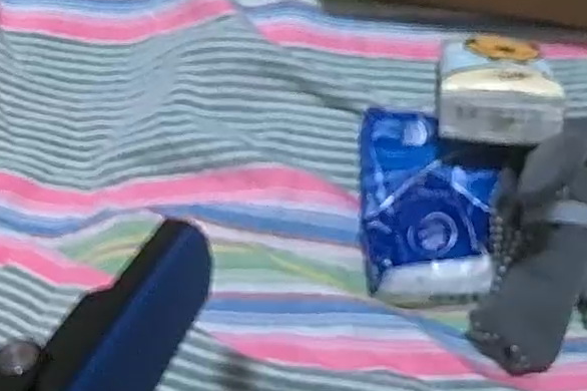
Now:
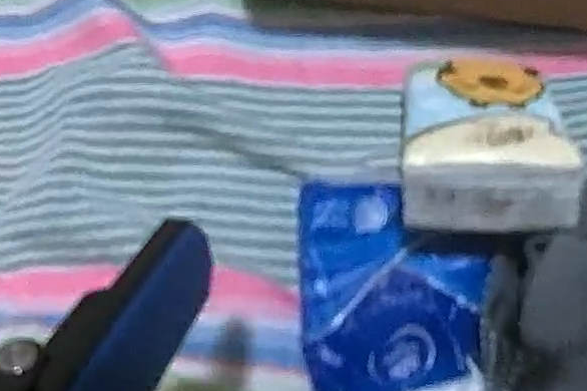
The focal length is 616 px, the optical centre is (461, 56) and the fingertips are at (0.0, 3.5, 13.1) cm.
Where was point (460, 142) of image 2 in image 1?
[480, 77]
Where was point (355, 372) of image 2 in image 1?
[398, 239]
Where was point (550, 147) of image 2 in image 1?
[542, 84]
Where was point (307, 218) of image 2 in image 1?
[369, 131]
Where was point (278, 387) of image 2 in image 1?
[337, 258]
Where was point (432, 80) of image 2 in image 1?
[460, 47]
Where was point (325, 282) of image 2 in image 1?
[380, 174]
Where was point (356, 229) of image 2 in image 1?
[404, 142]
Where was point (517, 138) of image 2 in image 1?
[520, 77]
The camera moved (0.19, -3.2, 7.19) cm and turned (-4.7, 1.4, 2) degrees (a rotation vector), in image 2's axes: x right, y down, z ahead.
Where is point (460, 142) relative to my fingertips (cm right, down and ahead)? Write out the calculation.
Same point in image 1: (480, 77)
Lens distortion: small
With the camera's turn undone = (480, 77) rotated by (4.7, -1.4, -2) degrees = (465, 26)
Disparity in y = 26 - 142 = -116 px
Pixels from centre = 26 - 56 = -30 px
Depth = (focal length × move down - pixels from centre × move ahead) / disparity = (616 × (-3.2) - (-30) × 7.19) / (-116) = (-1971.2 - (-215.7)) / (-116) = -1755.5 / (-116) = 15.1 cm
Right of the camera = (x - centre x) × depth / focal length = (460 - 461) × 15.1 / 616 = 0.0 cm
Down from the camera = (y - centre y) × depth / focal length = (142 - 56) × 15.1 / 616 = 2.1 cm
Offset = (right, down, depth) - fingertips = (0.0, 2.1, 15.1) - (0.0, 3.5, 13.1) = (0.0, -1.4, 2.0) cm
Between the fingers? no
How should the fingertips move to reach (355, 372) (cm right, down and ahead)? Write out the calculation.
Same point in image 1: (398, 239)
Lens distortion: too large to triangulate
Depth ≈ 14.0 cm
Right of the camera ≈ -2.7 cm
Down from the camera ≈ 8.0 cm
Offset = (right, down, depth) - fingertips = (-2.7, 8.0, 14.0) - (0.0, 3.5, 13.1) = (-2.7, 4.5, 0.9) cm
Between the fingers? no
